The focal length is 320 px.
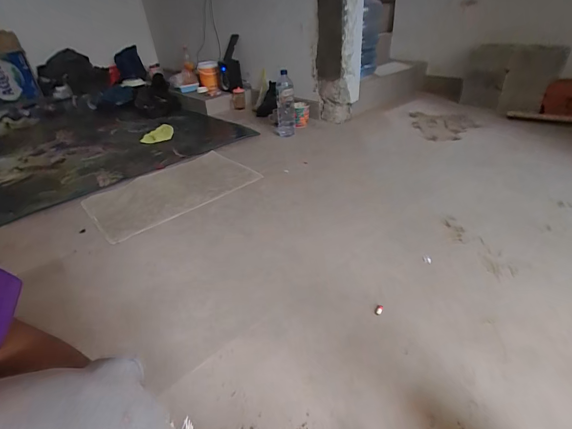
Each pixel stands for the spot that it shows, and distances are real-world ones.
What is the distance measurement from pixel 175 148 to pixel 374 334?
4.552 feet

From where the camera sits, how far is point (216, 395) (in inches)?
22.54

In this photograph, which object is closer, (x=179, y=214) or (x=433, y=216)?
(x=433, y=216)

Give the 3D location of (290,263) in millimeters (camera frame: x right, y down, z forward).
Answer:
(12, 128, 837)

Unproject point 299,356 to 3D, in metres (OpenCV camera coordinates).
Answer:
(0.027, 0.271, 0.616)

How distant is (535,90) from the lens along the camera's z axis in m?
1.634

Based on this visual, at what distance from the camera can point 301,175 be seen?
4.417 feet

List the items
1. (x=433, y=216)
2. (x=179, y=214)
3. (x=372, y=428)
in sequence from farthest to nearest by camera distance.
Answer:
(x=179, y=214)
(x=433, y=216)
(x=372, y=428)

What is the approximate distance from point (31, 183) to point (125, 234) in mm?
739

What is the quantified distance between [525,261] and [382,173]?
0.553 metres

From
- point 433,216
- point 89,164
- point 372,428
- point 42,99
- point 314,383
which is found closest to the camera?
point 372,428

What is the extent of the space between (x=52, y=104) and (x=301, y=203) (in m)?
2.178

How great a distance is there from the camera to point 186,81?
2.560m

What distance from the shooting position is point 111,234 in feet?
3.358

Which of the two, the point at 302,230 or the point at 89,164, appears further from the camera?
the point at 89,164

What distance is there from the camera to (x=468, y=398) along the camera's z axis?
53.4 cm

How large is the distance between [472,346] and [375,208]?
19.43 inches

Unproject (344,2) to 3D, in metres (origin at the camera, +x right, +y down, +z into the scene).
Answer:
(0.274, -0.988, 1.499)

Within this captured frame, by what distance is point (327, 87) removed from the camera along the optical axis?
1.625 meters

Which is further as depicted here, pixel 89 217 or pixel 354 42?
pixel 354 42

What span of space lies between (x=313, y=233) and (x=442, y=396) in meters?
0.504

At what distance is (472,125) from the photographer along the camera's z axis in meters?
1.552

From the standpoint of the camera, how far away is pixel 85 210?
1.154 meters
